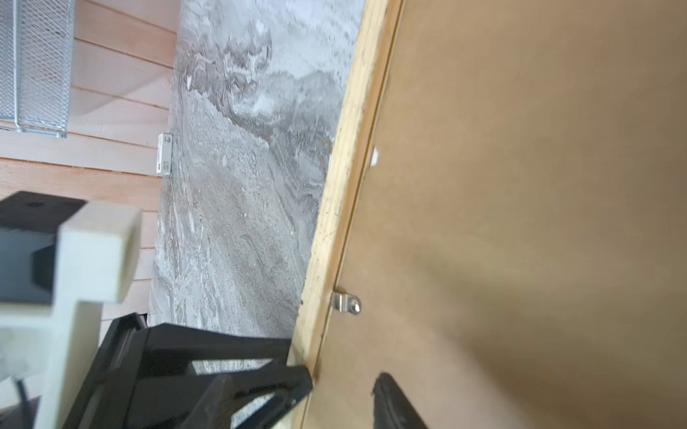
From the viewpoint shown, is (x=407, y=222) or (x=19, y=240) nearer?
(x=19, y=240)

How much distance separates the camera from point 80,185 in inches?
19.01

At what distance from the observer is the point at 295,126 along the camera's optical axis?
0.686 ft

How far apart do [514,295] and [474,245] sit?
0.71 inches

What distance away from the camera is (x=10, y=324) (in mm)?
95

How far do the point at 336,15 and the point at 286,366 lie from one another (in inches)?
7.23

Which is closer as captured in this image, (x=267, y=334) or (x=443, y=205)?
(x=443, y=205)

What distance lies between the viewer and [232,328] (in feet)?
0.882

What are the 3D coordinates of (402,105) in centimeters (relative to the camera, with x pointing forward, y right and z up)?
(13.7, 2.4, 4.3)

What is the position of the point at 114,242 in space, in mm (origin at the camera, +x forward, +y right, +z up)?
(99, -78, -9)

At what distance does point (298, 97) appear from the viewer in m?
0.208

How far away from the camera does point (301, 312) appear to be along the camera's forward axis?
0.167m

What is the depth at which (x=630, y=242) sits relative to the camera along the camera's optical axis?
89mm

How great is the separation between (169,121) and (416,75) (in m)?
0.454

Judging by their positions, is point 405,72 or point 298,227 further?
point 298,227

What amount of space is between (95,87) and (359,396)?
580 mm

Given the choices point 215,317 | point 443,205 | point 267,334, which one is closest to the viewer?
point 443,205

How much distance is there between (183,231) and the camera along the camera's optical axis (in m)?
0.388

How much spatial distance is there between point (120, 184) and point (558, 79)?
62.7 centimetres

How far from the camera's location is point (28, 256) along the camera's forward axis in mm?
89

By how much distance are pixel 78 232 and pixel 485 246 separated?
13.4 cm

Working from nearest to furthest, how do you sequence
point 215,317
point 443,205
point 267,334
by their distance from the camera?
point 443,205
point 267,334
point 215,317

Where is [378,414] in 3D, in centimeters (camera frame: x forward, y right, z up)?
(9.1, 0.9, -5.3)
